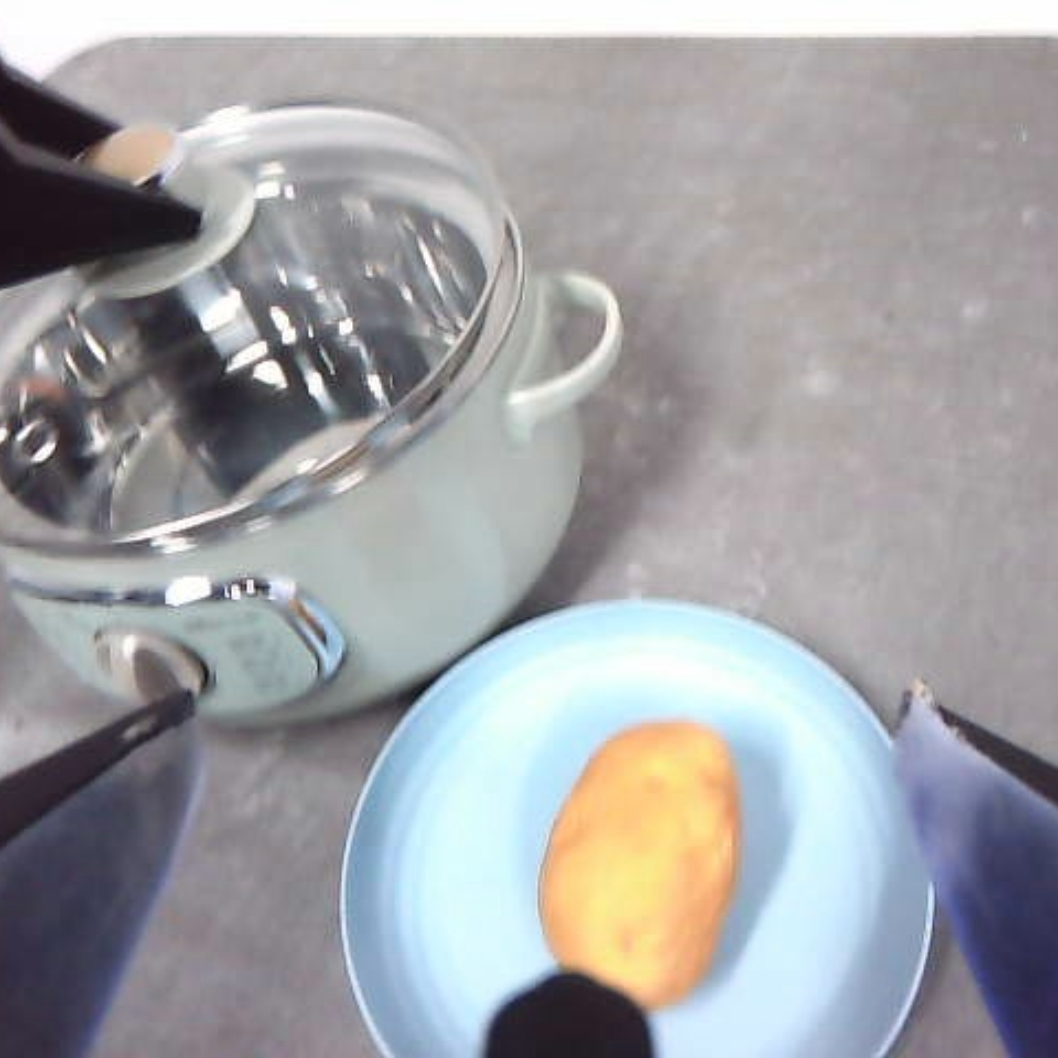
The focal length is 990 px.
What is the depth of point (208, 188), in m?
0.35
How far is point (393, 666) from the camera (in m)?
0.39
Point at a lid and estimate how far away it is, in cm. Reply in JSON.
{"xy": [318, 265], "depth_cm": 47.4}
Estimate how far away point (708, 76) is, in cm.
69.9
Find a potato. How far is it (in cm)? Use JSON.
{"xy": [644, 856], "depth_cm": 30.4}
